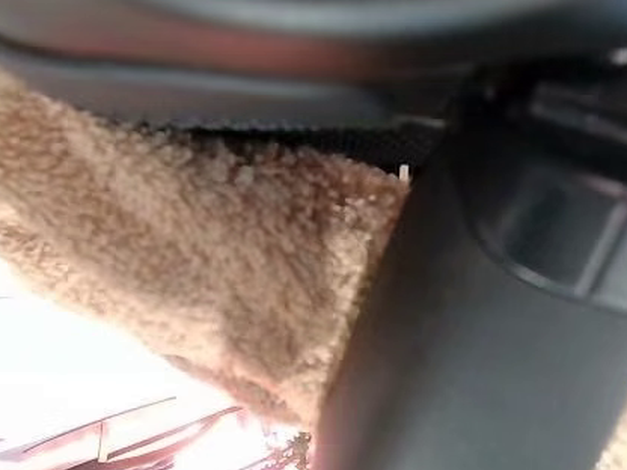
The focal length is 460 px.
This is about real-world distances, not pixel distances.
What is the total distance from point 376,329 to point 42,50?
0.188 ft

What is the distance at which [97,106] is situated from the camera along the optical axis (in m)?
0.07

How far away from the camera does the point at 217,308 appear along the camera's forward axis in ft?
0.25

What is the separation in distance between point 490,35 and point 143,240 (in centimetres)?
5.7

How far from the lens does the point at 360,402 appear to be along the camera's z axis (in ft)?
0.21

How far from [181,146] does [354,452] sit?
2.10 inches

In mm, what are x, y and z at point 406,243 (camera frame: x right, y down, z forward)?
(13, 1, 61)

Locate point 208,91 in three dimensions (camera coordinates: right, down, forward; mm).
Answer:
(-14, -19, 64)

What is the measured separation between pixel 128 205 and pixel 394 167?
0.04 m

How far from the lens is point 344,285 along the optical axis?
0.07m

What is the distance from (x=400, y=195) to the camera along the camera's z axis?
67 millimetres

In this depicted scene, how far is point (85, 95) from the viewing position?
68mm

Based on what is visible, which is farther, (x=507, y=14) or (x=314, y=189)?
(x=314, y=189)

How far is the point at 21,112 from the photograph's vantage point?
0.07 metres

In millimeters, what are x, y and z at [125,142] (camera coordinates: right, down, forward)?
(-28, -14, 72)

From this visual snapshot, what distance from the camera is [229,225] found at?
73 mm

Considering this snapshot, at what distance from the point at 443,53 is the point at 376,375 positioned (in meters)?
0.04

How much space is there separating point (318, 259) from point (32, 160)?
0.155 feet

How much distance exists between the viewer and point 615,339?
2.01 inches
